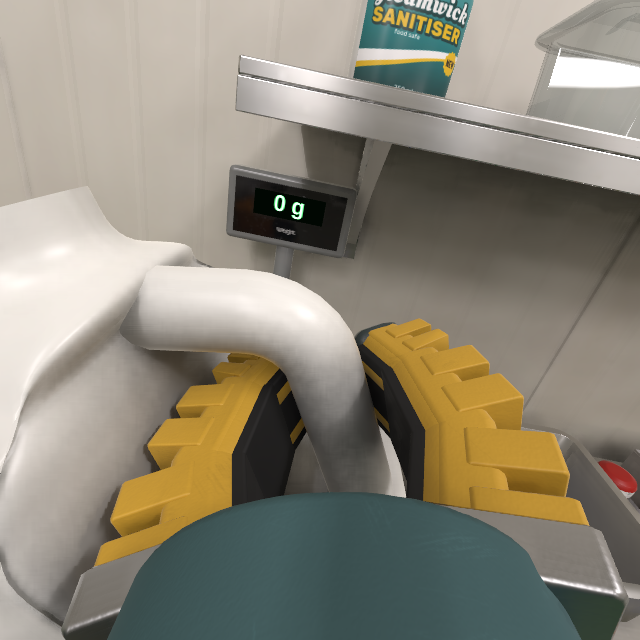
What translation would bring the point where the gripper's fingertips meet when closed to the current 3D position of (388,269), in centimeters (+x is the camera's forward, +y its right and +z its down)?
(48.4, 11.7, -11.2)

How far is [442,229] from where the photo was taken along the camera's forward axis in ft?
1.843

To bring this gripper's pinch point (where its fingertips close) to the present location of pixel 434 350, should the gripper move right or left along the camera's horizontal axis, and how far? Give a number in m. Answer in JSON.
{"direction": "right", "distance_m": 0.027}

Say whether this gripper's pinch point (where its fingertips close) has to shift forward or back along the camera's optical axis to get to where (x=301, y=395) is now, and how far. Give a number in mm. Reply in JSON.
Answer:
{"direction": "back", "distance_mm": 21}

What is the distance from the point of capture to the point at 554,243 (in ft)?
1.829

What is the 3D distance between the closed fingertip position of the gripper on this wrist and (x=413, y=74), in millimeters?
347

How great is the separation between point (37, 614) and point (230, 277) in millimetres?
74

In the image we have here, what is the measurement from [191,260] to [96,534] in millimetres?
86

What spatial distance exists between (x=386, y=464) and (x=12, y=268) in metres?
0.117

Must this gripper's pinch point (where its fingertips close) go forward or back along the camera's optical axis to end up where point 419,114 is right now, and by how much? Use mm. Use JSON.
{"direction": "forward", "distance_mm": 123}

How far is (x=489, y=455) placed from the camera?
62 mm

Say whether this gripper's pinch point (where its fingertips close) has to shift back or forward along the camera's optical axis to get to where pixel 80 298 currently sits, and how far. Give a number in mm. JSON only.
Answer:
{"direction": "back", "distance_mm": 43}

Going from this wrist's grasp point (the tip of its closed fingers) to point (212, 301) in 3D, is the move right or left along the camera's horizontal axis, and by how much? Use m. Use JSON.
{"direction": "left", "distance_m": 0.031}

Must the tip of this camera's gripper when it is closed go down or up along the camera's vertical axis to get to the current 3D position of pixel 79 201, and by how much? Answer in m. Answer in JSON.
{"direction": "up", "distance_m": 0.052}

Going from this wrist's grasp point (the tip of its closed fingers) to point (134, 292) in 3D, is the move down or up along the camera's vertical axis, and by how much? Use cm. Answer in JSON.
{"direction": "up", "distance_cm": 3.0}

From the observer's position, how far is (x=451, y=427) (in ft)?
0.229

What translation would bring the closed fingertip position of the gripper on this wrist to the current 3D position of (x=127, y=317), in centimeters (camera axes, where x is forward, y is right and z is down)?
(-3.2, -5.3, -2.3)

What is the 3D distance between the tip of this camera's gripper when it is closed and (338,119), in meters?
0.211

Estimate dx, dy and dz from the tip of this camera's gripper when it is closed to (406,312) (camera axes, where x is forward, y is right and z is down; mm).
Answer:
(519, 158, -37)

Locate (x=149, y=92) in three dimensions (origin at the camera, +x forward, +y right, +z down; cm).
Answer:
(50.8, -25.6, -34.2)
